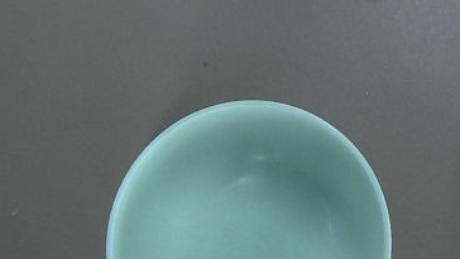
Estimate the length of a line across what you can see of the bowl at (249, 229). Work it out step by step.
Real size ≈ 13.5 cm
Edges: (106, 246), (389, 246)
Size in the image = 389 - 106 = 283 px
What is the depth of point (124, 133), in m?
0.344
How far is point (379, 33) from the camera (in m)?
0.357
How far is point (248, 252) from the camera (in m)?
0.325
